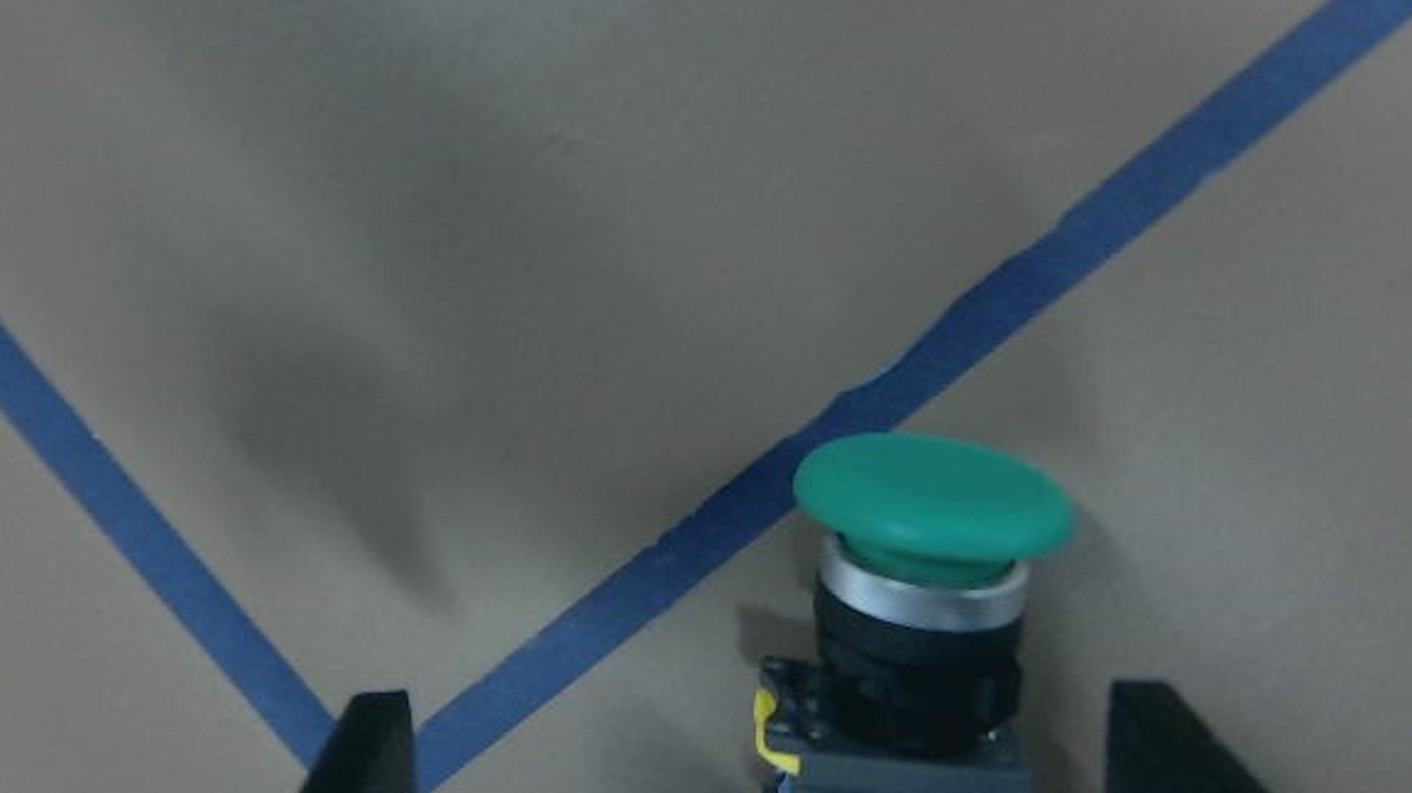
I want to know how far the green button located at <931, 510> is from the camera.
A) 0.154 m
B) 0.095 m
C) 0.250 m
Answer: A) 0.154 m
